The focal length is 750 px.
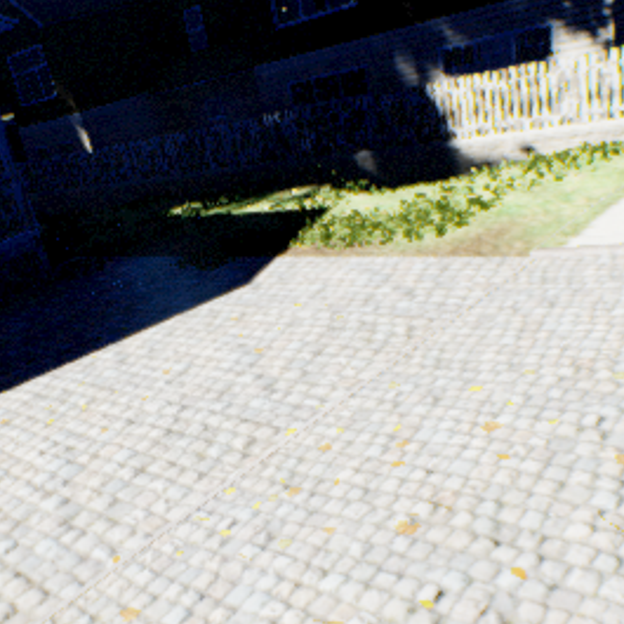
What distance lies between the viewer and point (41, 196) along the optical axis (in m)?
29.8

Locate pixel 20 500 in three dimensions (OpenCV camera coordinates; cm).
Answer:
(-260, 167, 622)

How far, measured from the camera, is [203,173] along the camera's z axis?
23488 millimetres

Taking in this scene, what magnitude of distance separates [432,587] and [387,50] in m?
18.8

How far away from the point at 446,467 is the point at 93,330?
6.61m

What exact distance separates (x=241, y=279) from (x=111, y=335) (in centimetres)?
225

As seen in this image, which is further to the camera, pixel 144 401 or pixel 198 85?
pixel 198 85

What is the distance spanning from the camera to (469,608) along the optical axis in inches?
161

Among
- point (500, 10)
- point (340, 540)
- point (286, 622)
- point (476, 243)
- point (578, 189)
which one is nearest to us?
point (286, 622)

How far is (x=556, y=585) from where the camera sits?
13.7ft

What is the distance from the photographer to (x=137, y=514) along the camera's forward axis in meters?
5.67

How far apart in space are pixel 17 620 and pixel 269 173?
18.1 metres

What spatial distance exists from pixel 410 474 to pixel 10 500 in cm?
350

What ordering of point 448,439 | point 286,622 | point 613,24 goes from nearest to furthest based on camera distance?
point 286,622
point 448,439
point 613,24

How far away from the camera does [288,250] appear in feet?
40.9

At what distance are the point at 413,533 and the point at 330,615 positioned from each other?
0.82 m

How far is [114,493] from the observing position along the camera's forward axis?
6053 mm

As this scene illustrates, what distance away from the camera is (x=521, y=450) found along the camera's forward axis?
5.47 metres

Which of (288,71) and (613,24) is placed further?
(288,71)

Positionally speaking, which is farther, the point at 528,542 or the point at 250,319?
the point at 250,319

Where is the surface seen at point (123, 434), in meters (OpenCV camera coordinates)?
(-1.87, 1.21, 7.11)

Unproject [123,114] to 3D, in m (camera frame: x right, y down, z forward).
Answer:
(-8.13, -8.20, 31.98)

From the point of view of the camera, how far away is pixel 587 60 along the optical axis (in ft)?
52.6
